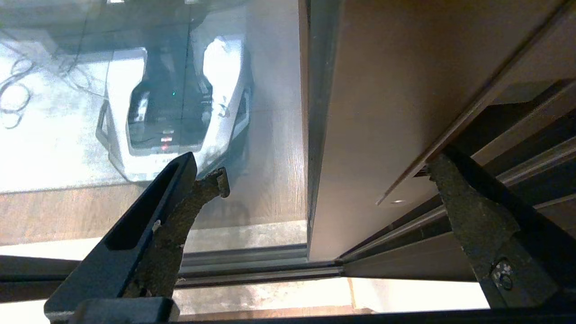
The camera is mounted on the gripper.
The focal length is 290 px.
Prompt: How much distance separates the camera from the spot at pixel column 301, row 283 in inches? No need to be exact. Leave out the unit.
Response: 44

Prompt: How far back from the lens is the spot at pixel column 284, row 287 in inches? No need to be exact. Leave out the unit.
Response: 44

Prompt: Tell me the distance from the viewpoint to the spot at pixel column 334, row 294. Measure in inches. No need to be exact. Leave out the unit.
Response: 44

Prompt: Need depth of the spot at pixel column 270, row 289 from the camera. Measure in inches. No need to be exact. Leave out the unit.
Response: 44

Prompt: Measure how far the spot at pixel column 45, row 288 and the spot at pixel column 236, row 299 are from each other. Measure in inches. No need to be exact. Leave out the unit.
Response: 25

